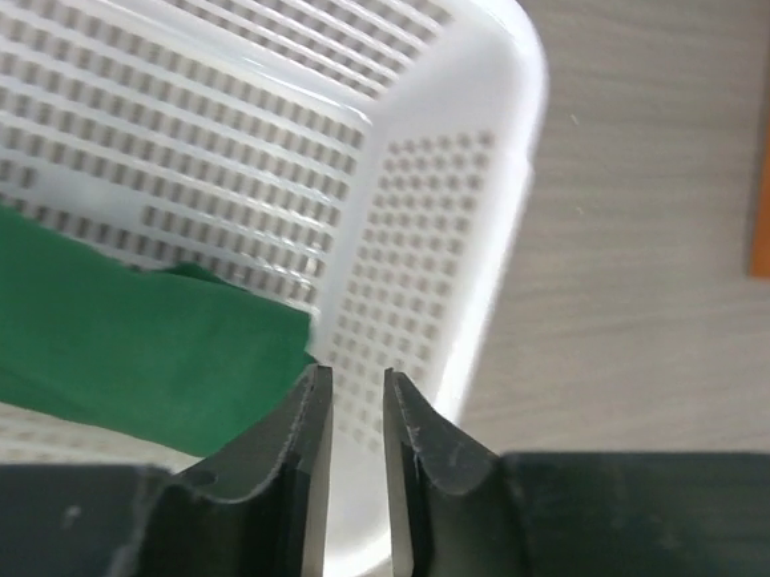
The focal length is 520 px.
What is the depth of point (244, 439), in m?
0.094
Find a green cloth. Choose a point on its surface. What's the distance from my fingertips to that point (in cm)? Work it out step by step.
Where the fingertips would meet: at (356, 380), depth: about 14.9 cm
Green cloth: at (173, 359), depth: about 22.7 cm
Ahead = object depth - fingertip depth = 22.7 - 14.9 = 7.8 cm
Right of the fingertips: about -8.2 cm
Down from the fingertips: about 0.1 cm
Distance = sqrt(ahead^2 + right^2 + down^2) = sqrt(7.8^2 + (-8.2)^2 + 0.1^2) = 11.3 cm
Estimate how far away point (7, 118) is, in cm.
24.5
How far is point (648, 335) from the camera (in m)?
0.422
